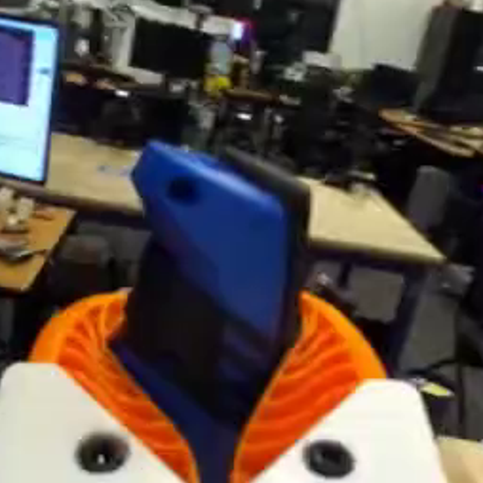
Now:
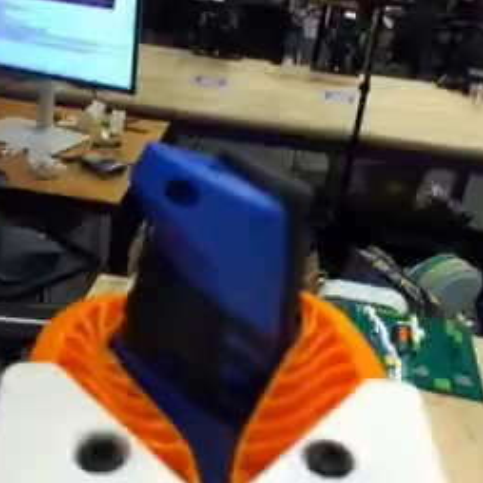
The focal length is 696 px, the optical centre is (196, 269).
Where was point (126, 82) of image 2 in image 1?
[36, 174]
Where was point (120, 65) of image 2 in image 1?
[31, 158]
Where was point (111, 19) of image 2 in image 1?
[24, 116]
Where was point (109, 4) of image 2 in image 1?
[23, 102]
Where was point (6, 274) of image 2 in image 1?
out of view
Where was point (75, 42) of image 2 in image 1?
out of view
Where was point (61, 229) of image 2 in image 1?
out of view
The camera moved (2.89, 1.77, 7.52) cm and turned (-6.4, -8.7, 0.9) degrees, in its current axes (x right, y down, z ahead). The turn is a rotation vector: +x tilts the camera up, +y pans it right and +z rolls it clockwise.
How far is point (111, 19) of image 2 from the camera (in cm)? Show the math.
In image 1: (24, 116)
Lens distortion: small
With the camera's turn undone = (24, 116) rotated by (6.4, 8.7, -0.9) degrees = (126, 39)
Parallax in y = 39 - 19 = 20 px
Pixels from centre = 39 - 269 = -230 px
Depth = (focal length * move down - pixels from centre * move ahead) / parallax = (696 * 1.77 - (-230) * 7.52) / 20 = (1231.92 - (-1729.6)) / 20 = 2961.52 / 20 = 148.1 cm
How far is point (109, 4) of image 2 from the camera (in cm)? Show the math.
In image 1: (23, 102)
Lens distortion: small
With the camera's turn undone = (23, 102) rotated by (6.4, 8.7, -0.9) degrees = (125, 25)
Parallax in y = 25 - 4 = 21 px
Pixels from centre = 25 - 269 = -244 px
Depth = (focal length * move down - pixels from centre * move ahead) / parallax = (696 * 1.77 - (-244) * 7.52) / 21 = (1231.92 - (-1834.88)) / 21 = 3066.8 / 21 = 146.0 cm
